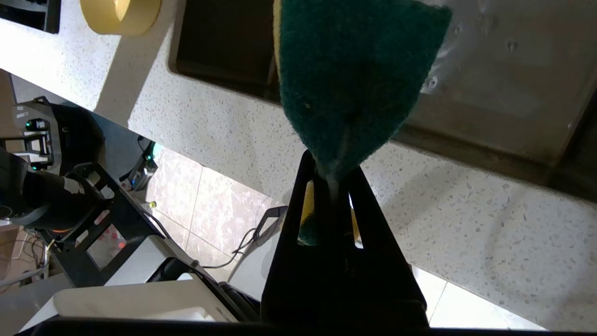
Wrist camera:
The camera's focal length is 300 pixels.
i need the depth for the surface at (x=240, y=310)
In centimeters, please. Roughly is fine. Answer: Somewhere near 47 centimeters.
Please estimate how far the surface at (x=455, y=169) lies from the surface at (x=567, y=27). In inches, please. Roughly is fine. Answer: I'd say 11 inches.
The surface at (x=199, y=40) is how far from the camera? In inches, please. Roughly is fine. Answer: The depth is 17 inches.
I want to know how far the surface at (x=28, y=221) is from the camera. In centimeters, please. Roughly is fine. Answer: 43 centimeters from the camera.
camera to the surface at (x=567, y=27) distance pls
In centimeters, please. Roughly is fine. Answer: 36 centimeters or so.
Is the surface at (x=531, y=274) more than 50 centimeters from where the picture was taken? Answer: no
